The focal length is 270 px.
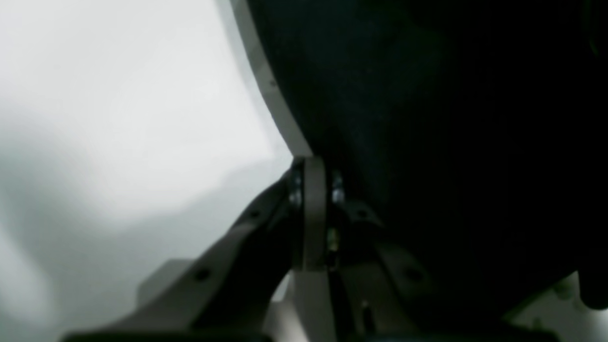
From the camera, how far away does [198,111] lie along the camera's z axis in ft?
0.374

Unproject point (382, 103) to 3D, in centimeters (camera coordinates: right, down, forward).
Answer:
(3.6, -3.1, 12.3)

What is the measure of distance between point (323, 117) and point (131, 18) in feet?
0.291

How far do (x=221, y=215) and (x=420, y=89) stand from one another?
109mm

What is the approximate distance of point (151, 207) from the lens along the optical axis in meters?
0.110

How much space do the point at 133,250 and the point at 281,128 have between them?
0.078m

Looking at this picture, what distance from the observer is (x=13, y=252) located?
0.105 m

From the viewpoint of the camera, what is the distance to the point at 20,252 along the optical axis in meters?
0.105

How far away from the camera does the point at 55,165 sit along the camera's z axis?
108mm

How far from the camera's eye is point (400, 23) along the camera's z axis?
121 mm

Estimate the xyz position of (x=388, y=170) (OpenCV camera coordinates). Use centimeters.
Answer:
(3.9, 0.0, 12.2)

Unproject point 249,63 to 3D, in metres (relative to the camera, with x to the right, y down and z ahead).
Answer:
(-0.023, -0.046, 0.117)

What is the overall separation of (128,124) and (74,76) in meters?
0.029

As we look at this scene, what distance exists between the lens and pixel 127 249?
10.8cm

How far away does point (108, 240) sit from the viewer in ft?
0.353

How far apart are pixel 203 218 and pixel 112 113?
0.056 metres

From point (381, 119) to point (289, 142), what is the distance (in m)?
0.044

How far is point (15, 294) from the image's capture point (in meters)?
0.105
